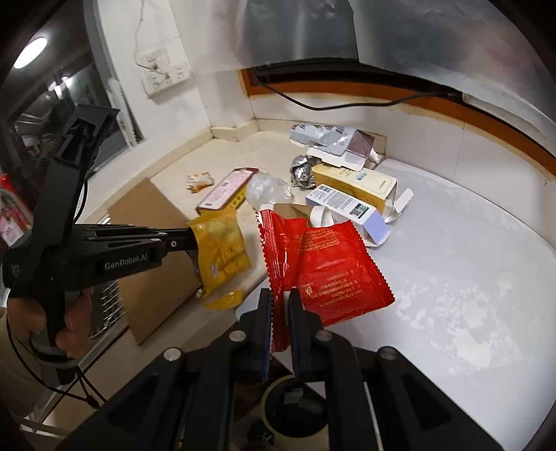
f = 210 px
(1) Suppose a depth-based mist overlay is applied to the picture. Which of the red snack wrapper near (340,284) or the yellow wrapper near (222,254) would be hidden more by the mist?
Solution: the yellow wrapper
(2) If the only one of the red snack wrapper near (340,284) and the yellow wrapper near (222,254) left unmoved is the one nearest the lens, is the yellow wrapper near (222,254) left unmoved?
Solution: no
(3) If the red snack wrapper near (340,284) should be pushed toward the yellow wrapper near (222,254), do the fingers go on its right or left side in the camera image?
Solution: right
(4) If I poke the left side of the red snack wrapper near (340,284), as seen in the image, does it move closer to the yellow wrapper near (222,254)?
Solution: no
